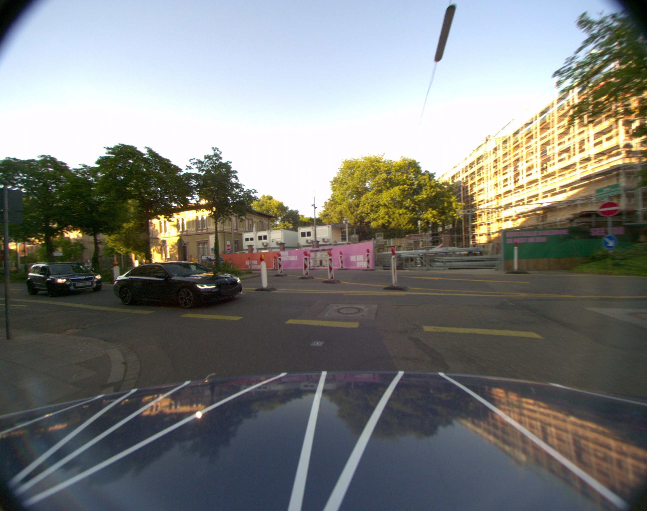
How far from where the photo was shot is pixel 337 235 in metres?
31.8

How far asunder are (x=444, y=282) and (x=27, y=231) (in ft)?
117

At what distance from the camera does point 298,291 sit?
31.5 ft

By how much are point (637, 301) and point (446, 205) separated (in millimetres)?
39830

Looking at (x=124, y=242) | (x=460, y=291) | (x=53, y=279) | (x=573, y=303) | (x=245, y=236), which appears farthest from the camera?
(x=124, y=242)

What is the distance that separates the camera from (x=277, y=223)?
6731 centimetres

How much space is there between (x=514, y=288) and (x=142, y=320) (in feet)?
38.5

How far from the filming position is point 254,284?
12.3 meters

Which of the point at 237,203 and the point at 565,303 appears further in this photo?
the point at 237,203

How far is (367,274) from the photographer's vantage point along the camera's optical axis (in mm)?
13727

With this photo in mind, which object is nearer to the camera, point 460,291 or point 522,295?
point 522,295

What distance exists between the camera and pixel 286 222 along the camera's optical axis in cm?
6573

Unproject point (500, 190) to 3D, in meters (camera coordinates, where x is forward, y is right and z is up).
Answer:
(39.64, 30.73, 11.81)

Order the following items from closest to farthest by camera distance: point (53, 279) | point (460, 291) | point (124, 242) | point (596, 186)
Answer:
point (460, 291) → point (53, 279) → point (596, 186) → point (124, 242)

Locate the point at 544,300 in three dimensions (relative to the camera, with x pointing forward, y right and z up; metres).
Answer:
(6.05, 5.86, -1.14)

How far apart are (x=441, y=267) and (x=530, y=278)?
4778mm

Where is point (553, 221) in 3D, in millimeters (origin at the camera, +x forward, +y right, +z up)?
(27363, 27509, 4394)

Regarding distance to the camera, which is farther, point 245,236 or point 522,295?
point 245,236

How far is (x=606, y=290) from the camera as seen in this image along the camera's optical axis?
6.73 metres

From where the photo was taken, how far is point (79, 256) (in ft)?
161

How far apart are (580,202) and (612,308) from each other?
102 feet

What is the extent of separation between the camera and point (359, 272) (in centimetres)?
1559

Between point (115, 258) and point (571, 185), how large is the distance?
75755 millimetres
